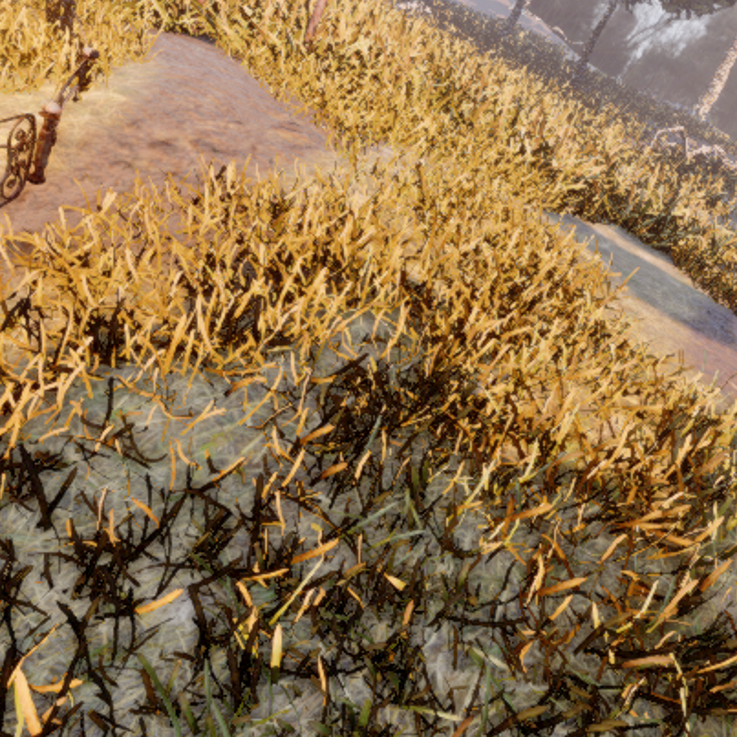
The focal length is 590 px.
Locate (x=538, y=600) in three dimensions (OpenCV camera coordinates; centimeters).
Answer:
(90, 120, 310)

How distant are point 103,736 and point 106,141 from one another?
5491 mm

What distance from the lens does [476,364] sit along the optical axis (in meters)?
4.20

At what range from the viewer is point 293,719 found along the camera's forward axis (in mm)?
2628

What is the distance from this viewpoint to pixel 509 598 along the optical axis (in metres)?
3.13

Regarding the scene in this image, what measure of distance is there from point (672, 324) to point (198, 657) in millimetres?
6630

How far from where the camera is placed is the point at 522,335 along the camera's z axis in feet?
14.9

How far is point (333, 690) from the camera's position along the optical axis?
8.73 feet

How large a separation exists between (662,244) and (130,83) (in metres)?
9.00

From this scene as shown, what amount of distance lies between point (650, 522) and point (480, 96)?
11308mm

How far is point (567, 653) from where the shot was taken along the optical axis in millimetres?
2955

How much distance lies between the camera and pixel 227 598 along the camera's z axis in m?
2.90

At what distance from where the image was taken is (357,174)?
669 cm

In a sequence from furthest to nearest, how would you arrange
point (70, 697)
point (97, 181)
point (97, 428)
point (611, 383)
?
1. point (97, 181)
2. point (611, 383)
3. point (97, 428)
4. point (70, 697)

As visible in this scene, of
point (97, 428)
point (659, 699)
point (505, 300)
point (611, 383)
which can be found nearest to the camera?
point (659, 699)

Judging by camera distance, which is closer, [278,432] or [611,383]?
[278,432]

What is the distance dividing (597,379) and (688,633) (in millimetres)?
2056

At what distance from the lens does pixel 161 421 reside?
371cm

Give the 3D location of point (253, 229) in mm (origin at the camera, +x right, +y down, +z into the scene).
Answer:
(-951, -1203, 5016)

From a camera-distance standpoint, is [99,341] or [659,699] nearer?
[659,699]

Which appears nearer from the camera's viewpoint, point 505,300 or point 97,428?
point 97,428

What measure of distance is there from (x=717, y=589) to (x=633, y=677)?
0.93 meters

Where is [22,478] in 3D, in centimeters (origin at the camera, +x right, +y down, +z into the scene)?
(-164, 50, 310)
